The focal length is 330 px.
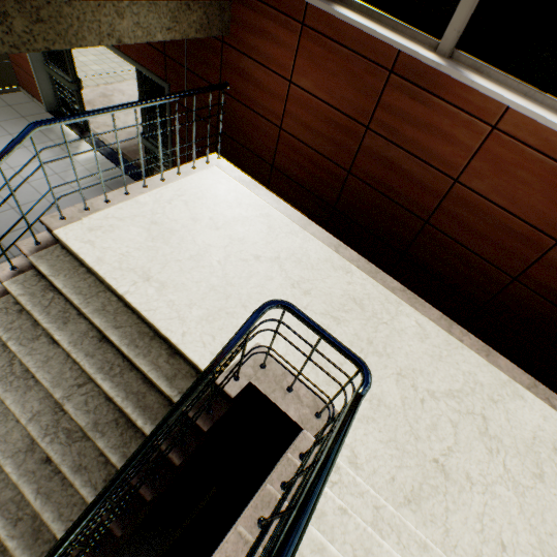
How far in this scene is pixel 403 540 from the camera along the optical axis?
2.11 meters

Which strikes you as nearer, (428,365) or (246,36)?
(428,365)

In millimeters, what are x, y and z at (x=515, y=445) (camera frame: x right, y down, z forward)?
(2223, 1575, 2911)

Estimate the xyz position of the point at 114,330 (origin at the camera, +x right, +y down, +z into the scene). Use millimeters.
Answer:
(-1492, 482, 3068)

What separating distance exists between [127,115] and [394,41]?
743cm

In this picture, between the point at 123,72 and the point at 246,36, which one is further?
the point at 123,72

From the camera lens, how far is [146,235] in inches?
144

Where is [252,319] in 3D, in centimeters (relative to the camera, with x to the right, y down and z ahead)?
(-16, 27, 210)

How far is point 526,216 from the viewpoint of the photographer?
281 cm

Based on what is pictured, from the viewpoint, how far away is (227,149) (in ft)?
15.6

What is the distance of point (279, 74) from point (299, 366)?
307 cm

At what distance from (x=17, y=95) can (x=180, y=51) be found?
5.85m

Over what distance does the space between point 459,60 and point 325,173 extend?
1595mm

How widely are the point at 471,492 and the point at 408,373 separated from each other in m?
1.07

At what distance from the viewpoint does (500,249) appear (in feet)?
10.1

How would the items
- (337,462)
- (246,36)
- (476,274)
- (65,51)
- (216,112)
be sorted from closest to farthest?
(337,462) < (476,274) < (246,36) < (216,112) < (65,51)

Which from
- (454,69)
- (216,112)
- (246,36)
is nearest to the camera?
(454,69)

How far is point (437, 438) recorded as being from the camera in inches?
111

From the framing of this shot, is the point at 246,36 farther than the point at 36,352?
Yes

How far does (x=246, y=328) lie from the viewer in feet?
6.86

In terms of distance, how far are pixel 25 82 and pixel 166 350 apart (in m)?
8.06

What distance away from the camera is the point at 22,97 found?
788 cm

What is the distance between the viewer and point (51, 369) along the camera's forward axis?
307 centimetres
